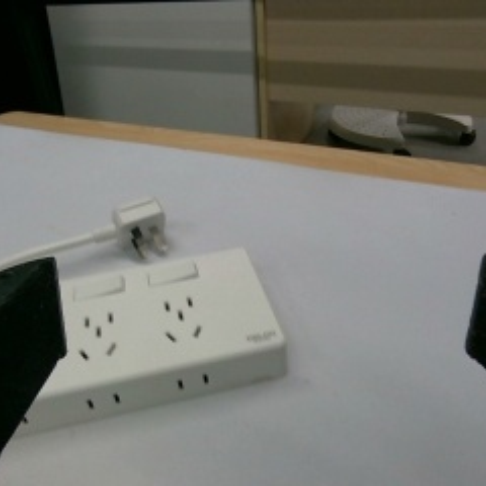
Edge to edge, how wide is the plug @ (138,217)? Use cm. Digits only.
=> 3.7
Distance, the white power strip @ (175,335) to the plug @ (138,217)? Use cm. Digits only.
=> 11.4
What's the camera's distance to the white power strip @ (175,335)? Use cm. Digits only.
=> 22.4
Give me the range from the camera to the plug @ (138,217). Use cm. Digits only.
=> 31.1
